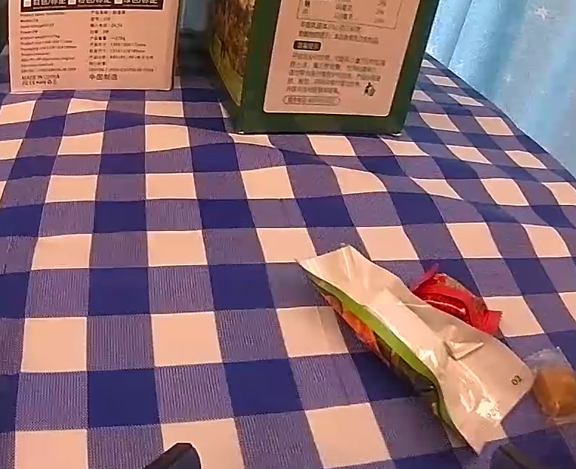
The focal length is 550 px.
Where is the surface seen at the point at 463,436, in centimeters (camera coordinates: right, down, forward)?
(6.6, 7.5, 18.9)

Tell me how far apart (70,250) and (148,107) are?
0.532 ft

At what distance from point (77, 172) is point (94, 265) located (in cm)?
8.2

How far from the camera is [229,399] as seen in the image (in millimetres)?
204

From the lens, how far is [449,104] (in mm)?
478

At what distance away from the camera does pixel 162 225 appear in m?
0.278

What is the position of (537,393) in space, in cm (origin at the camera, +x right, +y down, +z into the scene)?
(11.2, 7.0, 22.2)

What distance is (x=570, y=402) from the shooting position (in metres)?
0.215

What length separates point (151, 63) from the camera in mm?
401

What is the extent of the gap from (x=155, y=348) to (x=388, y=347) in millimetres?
95

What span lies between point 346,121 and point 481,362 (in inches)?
8.81

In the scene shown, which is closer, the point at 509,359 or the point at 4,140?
the point at 509,359

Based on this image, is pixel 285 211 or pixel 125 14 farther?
pixel 125 14

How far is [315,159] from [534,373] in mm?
189

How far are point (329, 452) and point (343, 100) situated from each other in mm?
252

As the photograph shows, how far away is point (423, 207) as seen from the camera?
323 millimetres

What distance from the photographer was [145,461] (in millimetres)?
177

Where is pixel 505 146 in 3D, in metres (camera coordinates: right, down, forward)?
(0.179, -0.077, 0.432)

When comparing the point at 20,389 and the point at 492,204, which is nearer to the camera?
the point at 20,389

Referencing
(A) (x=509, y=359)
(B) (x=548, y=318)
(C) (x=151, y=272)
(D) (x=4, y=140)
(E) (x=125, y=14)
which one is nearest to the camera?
(A) (x=509, y=359)

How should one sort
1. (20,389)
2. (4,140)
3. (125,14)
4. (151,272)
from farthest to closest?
(125,14)
(4,140)
(151,272)
(20,389)

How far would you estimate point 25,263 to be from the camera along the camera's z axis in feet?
0.793

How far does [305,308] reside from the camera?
9.74 inches
